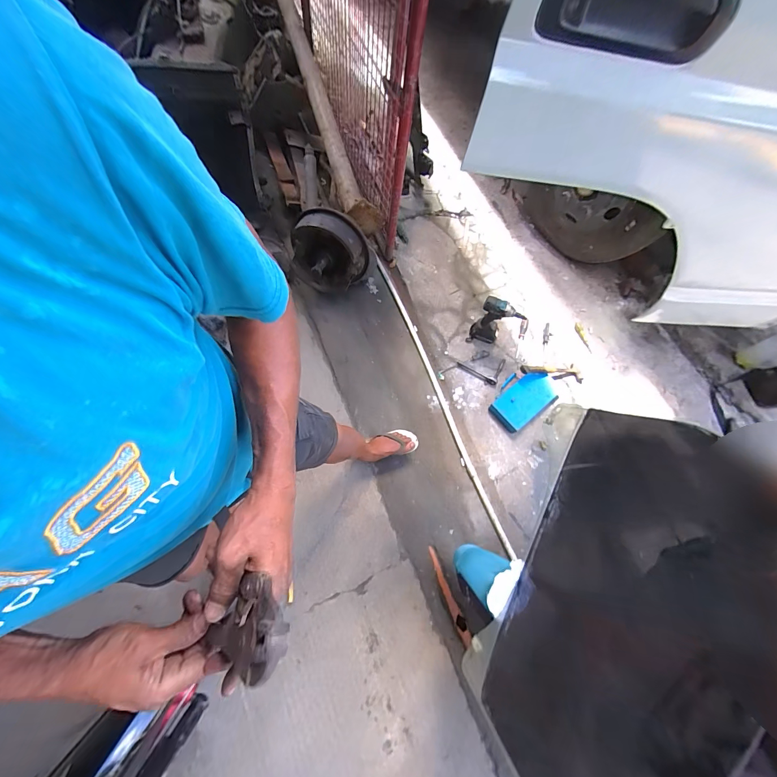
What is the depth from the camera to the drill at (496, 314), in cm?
148.9
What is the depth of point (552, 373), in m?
1.499
